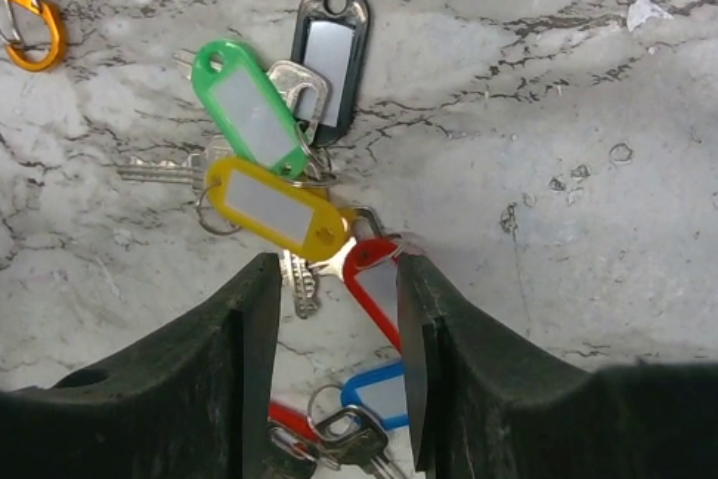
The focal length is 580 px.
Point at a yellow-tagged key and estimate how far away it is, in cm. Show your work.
Location: (251, 197)
Edges: (207, 174), (345, 243)
Span in the image = √((345 − 207)² + (243 − 174)²) = 154 px
True span ≈ 4.9 cm
Depth = focal length × true span ÷ span in the image = 580 × 4.9 ÷ 154 = 18.5 cm
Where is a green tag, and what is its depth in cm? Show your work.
Location: (241, 101)
Edges: (208, 45), (289, 177)
Span in the image = √((289 − 208)² + (177 − 45)²) = 155 px
True span ≈ 4.7 cm
Depth = focal length × true span ÷ span in the image = 580 × 4.7 ÷ 155 = 17.6 cm
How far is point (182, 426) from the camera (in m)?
0.07
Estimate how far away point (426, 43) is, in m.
0.17
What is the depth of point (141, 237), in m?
0.20
